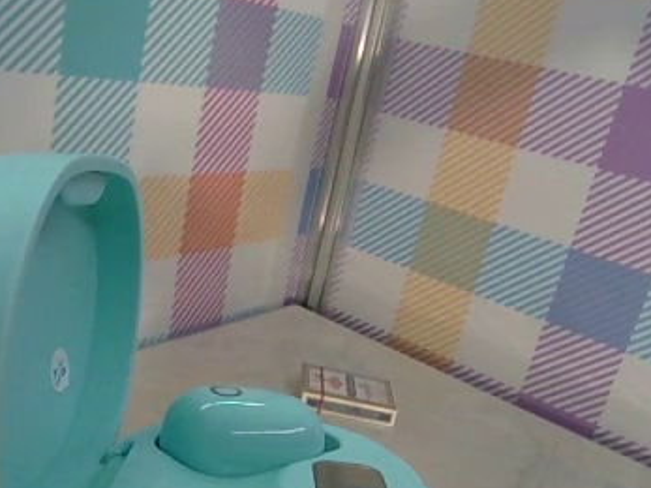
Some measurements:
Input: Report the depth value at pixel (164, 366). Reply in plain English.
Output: It's roughly 0.690m from the lens.
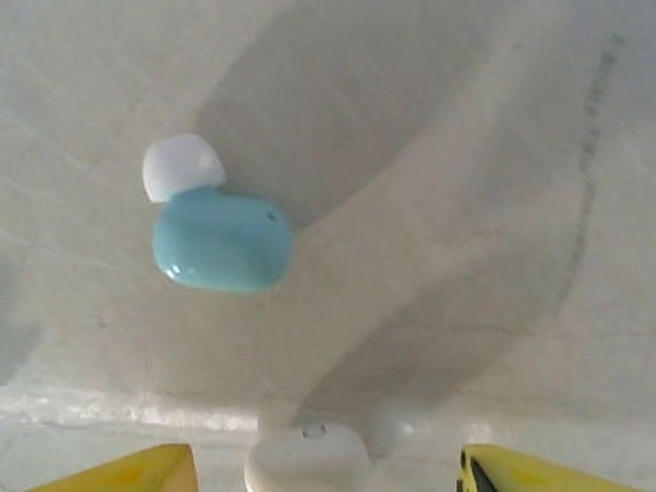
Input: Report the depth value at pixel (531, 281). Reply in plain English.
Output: It's roughly 0.101m from the lens.
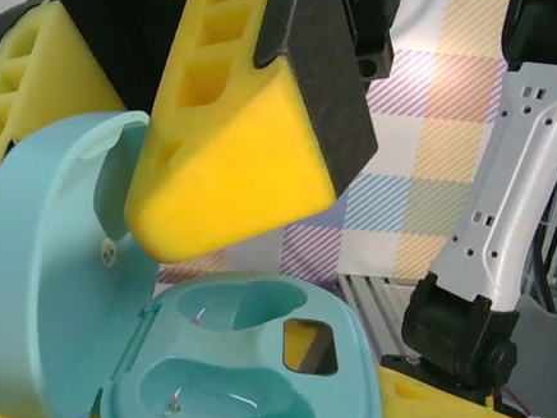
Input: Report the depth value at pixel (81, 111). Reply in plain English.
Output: It's roughly 0.125m from the lens.
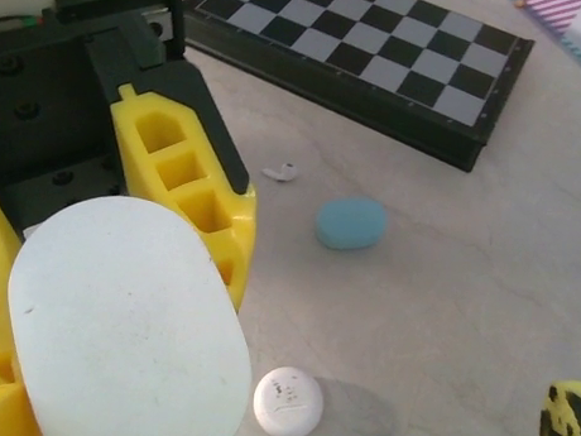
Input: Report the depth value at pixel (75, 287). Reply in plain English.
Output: It's roughly 0.092m from the lens.
